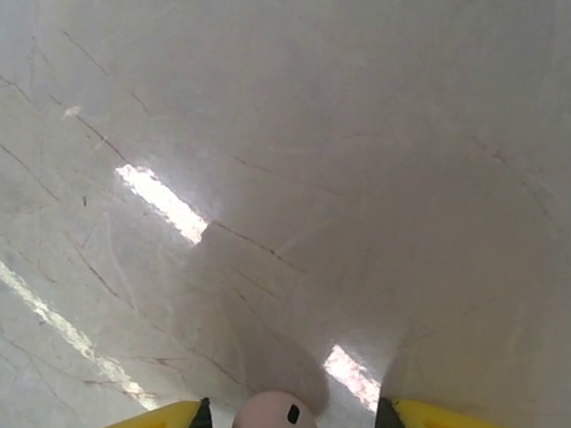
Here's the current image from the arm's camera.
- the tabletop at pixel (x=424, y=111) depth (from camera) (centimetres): 7.2
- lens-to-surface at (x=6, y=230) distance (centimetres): 9.5
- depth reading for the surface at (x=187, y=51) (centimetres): 7.7
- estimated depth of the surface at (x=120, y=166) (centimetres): 8.6
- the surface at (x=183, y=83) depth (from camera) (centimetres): 7.9
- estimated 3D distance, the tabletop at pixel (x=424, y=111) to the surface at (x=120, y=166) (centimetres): 4.8
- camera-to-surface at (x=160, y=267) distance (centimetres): 9.1
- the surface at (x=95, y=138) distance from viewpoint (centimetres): 8.5
